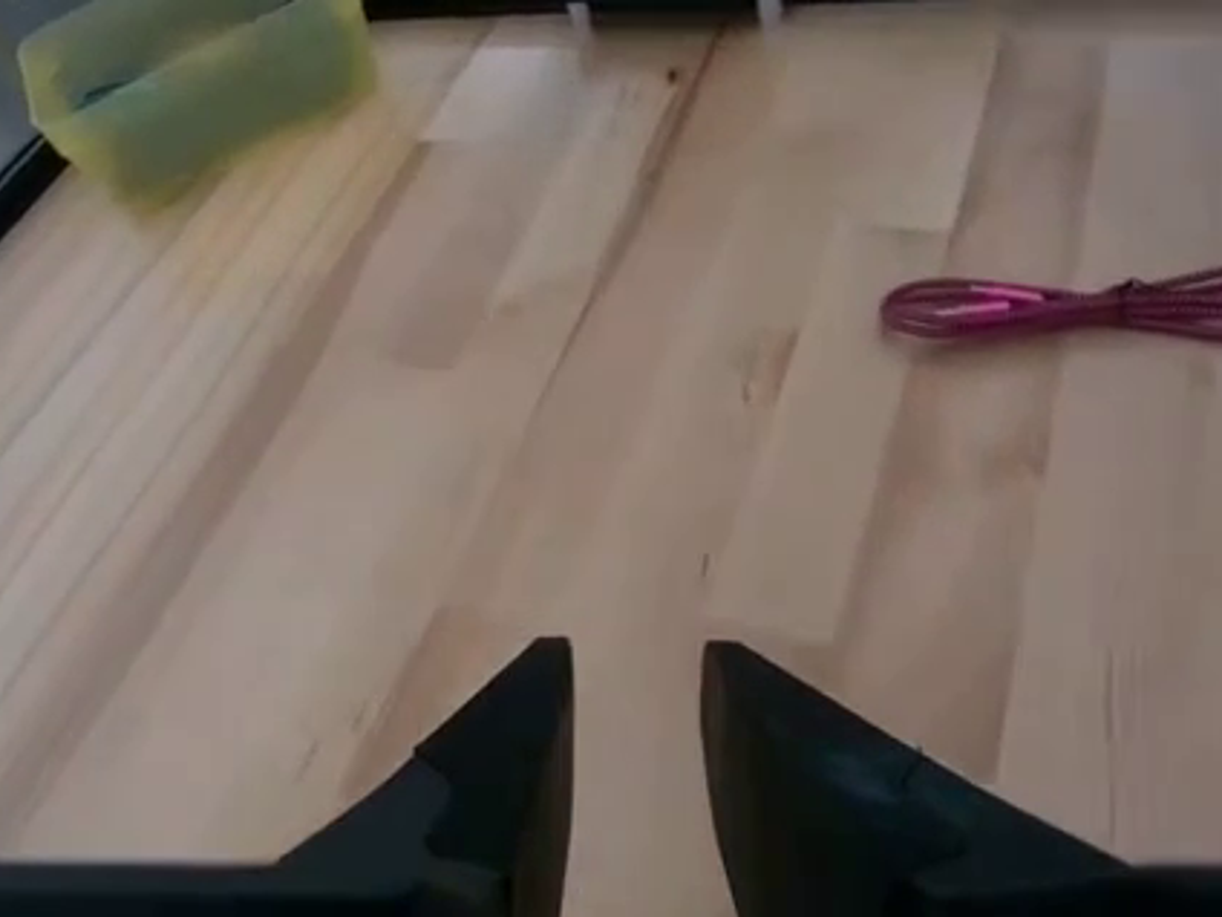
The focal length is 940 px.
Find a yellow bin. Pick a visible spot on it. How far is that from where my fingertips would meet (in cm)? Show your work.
Where the fingertips would meet: pixel (650, 691), depth: about 11.0 cm
Yellow bin: pixel (168, 82), depth: about 49.6 cm
Ahead = object depth - fingertip depth = 49.6 - 11.0 = 38.6 cm
Right of the fingertips: about -22.2 cm
Down from the fingertips: about -25.8 cm
Straight-line distance = sqrt(ahead^2 + right^2 + down^2) = sqrt(38.6^2 + (-22.2)^2 + (-25.8)^2) = 51.5 cm
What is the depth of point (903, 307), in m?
0.361
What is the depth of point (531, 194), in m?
0.458
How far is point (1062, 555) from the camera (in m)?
0.297
